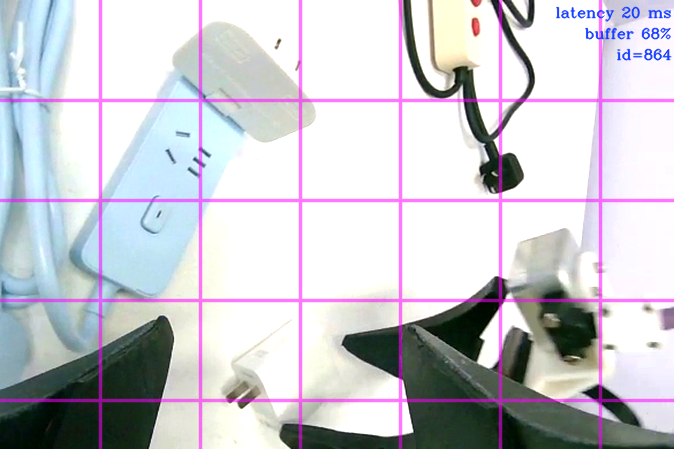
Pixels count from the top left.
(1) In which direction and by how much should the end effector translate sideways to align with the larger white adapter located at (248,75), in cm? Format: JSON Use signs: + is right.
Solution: {"right_cm": -2.1}
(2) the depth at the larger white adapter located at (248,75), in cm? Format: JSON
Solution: {"result_cm": 20.4}
